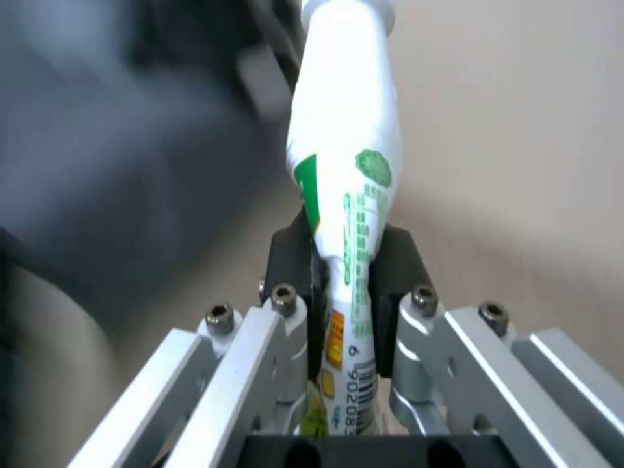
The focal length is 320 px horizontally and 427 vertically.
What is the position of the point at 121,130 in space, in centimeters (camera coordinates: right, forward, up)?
(-32.3, 54.1, 13.7)

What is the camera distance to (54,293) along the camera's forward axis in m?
0.52

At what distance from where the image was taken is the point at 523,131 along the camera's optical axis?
1.769 feet

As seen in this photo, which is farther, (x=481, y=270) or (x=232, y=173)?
(x=232, y=173)

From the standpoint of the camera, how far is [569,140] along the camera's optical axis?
0.50 meters

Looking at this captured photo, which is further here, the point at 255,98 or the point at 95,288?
the point at 255,98

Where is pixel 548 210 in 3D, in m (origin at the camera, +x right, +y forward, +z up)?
(0.433, 0.567, 0.036)

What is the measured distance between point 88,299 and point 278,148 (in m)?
0.51

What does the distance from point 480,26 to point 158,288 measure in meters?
0.71

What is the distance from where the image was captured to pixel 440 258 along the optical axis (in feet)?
1.88

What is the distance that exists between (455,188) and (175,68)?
0.59 metres

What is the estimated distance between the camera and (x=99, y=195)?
0.53 meters

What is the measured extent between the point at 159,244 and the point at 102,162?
0.17 meters

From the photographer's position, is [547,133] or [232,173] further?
[232,173]

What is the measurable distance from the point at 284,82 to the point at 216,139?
0.773ft

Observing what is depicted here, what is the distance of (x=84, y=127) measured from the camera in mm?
510

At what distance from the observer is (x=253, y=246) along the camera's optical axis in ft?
2.27

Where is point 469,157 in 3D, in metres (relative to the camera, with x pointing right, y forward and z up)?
(0.315, 0.623, 0.118)

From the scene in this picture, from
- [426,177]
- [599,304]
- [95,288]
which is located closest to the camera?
[599,304]

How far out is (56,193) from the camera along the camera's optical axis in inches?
19.24

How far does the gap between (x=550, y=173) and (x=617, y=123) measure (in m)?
0.10

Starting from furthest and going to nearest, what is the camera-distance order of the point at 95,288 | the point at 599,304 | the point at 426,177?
the point at 426,177, the point at 95,288, the point at 599,304

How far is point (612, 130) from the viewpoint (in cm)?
45.9
